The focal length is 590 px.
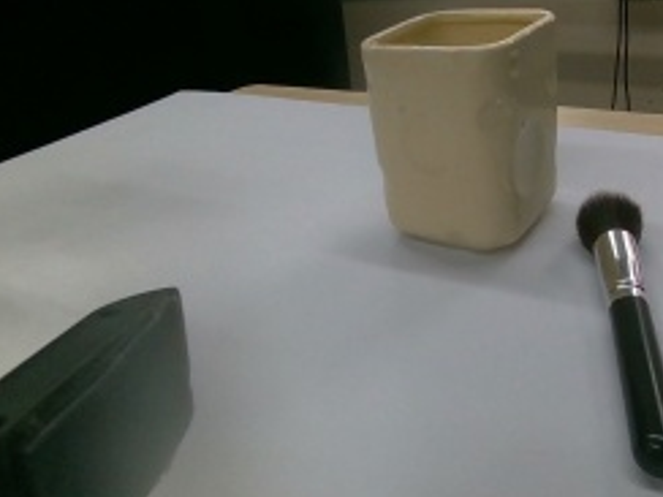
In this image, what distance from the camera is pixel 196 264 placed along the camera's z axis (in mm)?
364

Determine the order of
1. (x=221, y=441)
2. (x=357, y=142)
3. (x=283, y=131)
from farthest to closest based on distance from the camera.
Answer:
(x=283, y=131) → (x=357, y=142) → (x=221, y=441)

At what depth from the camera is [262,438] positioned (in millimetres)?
233

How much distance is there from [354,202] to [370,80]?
4.52 inches

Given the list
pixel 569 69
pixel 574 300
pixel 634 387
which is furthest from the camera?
pixel 569 69

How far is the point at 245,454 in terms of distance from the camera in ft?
0.747

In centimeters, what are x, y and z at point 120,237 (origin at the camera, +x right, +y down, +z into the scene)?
(-13.9, -0.7, 42.0)

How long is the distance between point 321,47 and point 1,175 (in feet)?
3.299

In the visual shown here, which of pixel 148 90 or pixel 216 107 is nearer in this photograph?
pixel 216 107

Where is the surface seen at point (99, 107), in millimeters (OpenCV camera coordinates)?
(-413, -255, 1147)

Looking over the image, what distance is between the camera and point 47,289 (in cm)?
37.7

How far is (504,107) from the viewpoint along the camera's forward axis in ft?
0.861

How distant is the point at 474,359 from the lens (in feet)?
0.800

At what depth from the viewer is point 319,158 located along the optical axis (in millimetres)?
476

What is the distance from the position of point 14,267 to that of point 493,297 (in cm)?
30.9

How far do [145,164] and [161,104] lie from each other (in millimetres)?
190

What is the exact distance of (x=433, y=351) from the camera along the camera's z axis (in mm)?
253

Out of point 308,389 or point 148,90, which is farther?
point 148,90

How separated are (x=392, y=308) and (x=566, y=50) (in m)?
1.384

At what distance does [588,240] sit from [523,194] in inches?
1.60

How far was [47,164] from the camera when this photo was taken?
583 mm

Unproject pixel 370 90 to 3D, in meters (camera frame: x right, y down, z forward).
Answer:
(0.021, -0.079, 0.299)

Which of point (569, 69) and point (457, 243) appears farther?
point (569, 69)
